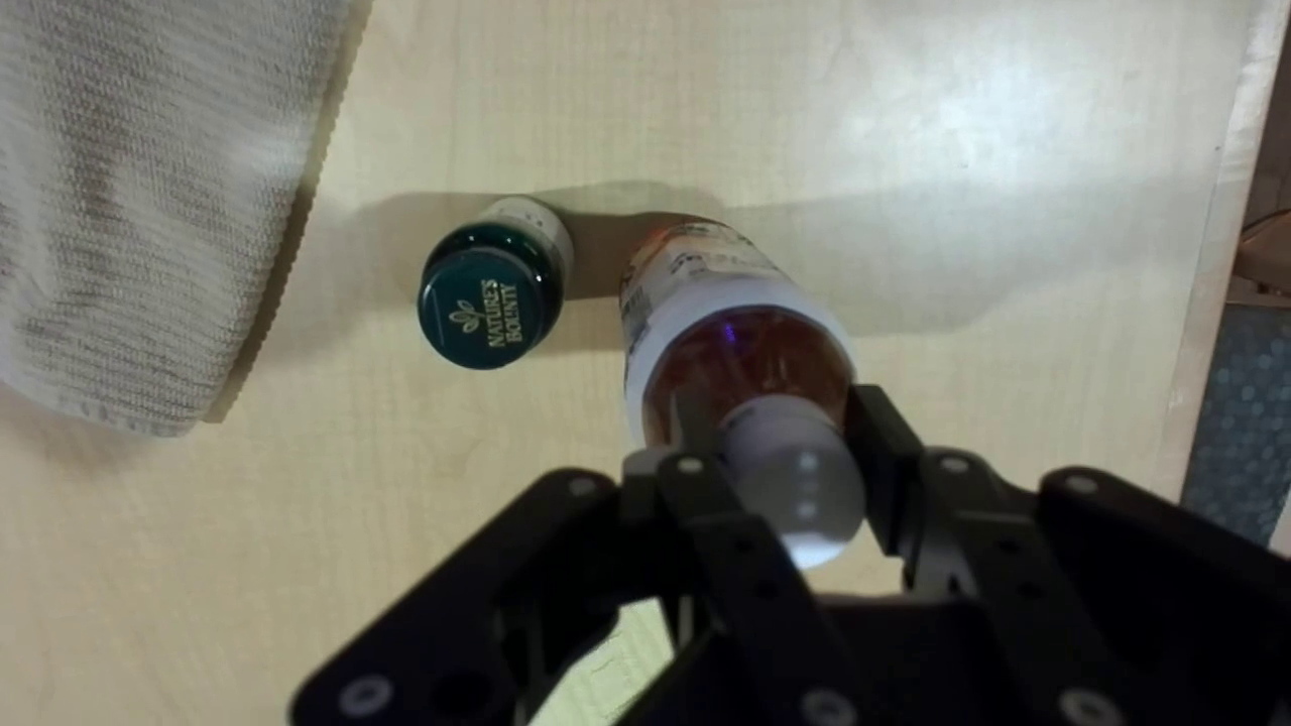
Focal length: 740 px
**The cap near (481, 311) or the bigger bottle near (728, 331), farther from camera?**
The cap

**the cap near (481, 311), width**
4.0cm

**Give an estimate of the distance between the cap near (481, 311) and the bigger bottle near (728, 331).**
8.7cm

